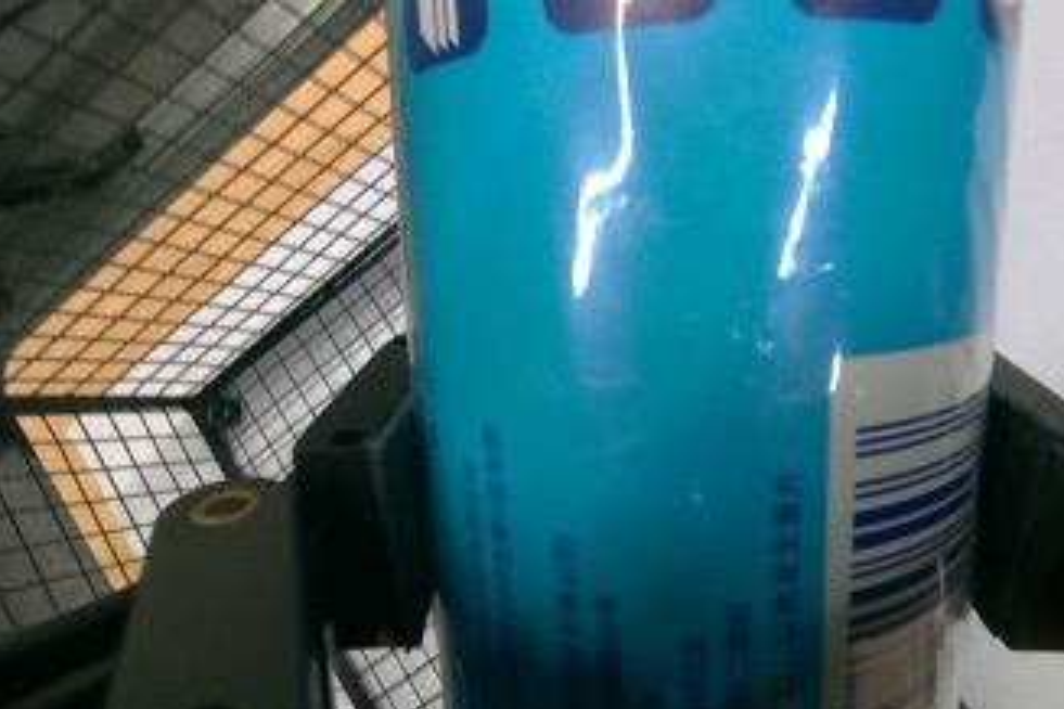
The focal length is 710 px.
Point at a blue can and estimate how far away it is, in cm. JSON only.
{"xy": [704, 170], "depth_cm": 6.0}
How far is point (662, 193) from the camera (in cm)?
6.0
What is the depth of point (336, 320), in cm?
30.0
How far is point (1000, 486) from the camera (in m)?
0.09
